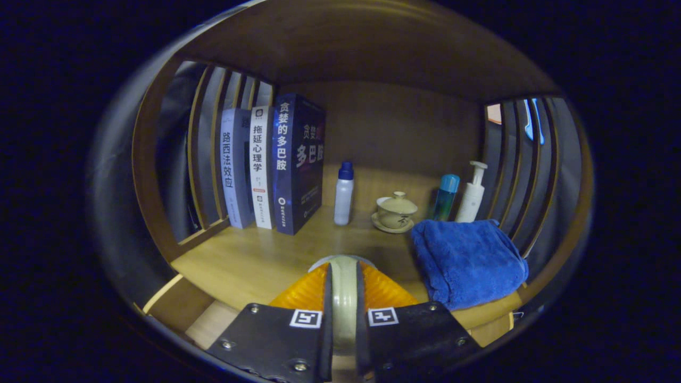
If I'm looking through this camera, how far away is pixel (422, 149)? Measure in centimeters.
36.1 cm

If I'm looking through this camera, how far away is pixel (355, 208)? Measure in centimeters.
43.7 cm

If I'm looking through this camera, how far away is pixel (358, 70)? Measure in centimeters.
26.4 cm

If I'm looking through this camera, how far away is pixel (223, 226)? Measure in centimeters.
27.6 cm

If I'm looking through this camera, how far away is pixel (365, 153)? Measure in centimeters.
38.9 cm

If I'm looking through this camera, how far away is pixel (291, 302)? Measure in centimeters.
7.7 cm

